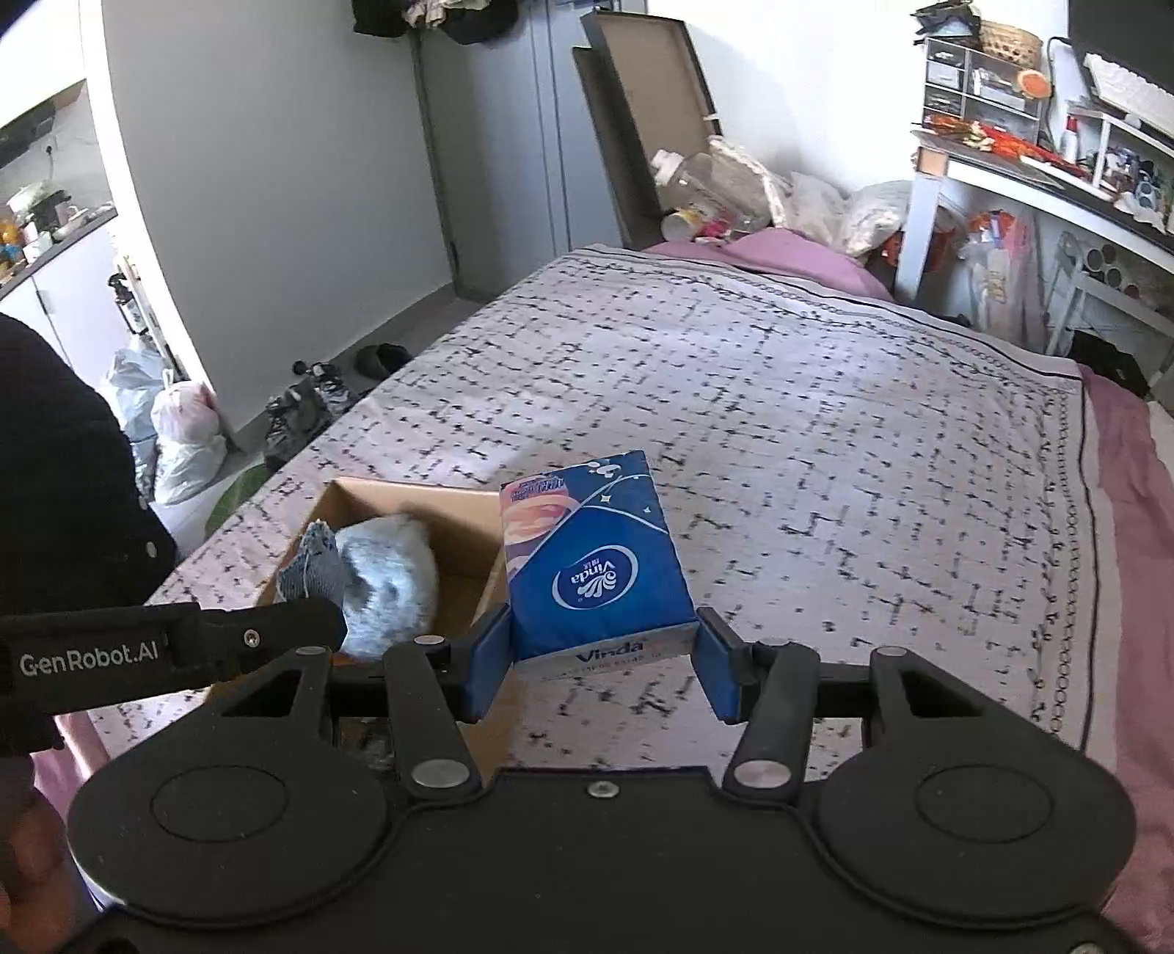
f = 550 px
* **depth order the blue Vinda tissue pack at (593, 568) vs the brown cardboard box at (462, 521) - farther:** The brown cardboard box
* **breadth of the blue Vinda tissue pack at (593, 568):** 4.3 cm
